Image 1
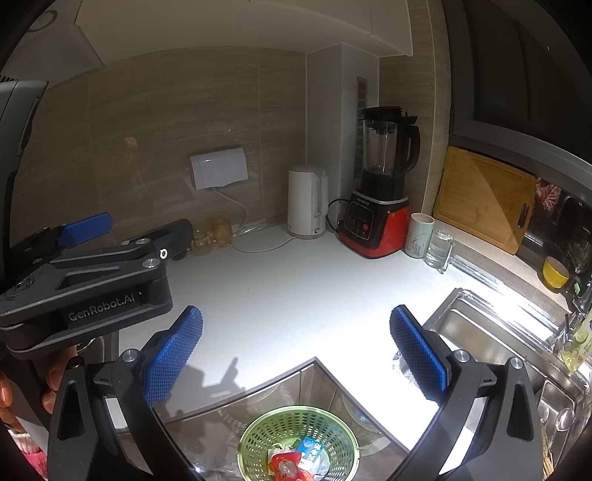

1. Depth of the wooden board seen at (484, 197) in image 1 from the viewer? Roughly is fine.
That's 60 cm.
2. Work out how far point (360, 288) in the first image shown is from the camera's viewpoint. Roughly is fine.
Maybe 60 cm.
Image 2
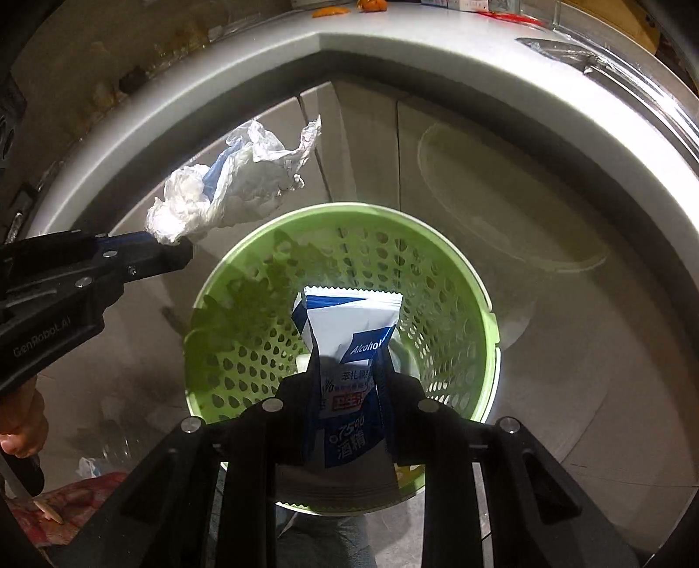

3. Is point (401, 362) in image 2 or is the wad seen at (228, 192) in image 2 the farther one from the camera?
Point (401, 362) in image 2 is the farther one.
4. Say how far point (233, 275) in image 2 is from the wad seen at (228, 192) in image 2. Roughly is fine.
The distance is about 17 cm.
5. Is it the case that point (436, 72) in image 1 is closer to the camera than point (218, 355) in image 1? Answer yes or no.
No.
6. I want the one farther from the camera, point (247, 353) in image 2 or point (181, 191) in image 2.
point (247, 353) in image 2
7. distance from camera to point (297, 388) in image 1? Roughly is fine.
Depth: 48 cm.
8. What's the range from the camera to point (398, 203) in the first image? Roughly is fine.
It's about 67 cm away.
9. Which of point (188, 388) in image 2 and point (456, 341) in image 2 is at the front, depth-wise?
Point (188, 388) in image 2 is closer to the camera.
